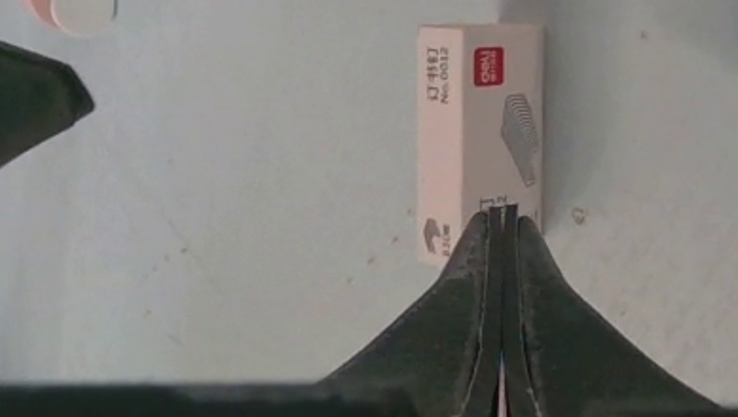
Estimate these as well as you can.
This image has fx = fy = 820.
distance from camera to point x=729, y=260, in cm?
16.1 centimetres
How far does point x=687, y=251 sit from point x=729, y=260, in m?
0.010 metres
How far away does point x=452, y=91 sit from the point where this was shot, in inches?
6.9 inches
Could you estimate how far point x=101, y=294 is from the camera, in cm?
45.2 centimetres
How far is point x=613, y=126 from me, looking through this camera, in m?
0.178 metres
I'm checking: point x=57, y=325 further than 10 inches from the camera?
yep
